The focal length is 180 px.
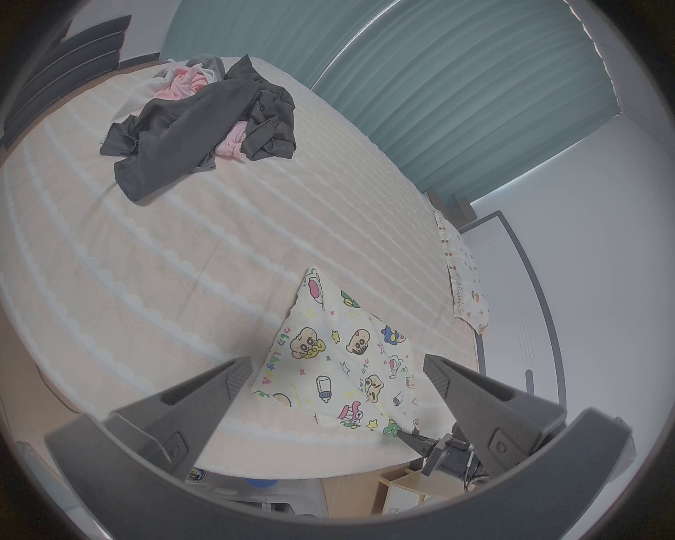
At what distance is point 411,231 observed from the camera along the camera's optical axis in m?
0.737

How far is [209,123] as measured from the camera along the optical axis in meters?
0.217

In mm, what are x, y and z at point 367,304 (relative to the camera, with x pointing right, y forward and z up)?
(68, 397, -78)

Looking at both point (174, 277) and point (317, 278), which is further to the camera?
point (317, 278)

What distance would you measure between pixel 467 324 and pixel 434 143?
4.403 ft

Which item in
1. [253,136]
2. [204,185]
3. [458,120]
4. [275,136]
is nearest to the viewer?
[204,185]

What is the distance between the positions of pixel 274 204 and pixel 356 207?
0.875ft

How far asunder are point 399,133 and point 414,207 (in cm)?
75.2

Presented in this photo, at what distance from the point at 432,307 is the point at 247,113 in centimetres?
78.8

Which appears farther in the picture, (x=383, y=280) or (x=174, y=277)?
(x=383, y=280)

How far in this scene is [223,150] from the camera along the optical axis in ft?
0.924

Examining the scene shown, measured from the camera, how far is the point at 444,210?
1.524 metres

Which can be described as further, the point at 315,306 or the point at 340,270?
the point at 340,270

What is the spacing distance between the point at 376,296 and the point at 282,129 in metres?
0.477

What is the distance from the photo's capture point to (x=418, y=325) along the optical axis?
505 millimetres

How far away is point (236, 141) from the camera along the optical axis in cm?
29.0

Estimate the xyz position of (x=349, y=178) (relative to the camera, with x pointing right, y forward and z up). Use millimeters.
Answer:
(45, 581, 311)

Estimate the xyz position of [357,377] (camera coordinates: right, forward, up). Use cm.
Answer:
(3.6, 28.0, -18.1)

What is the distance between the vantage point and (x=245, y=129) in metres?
0.310

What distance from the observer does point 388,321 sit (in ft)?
1.386

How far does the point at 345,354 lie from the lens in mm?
280

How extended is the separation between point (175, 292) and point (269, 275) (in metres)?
0.139

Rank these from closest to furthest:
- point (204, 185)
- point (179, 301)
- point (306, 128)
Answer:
point (179, 301) < point (204, 185) < point (306, 128)
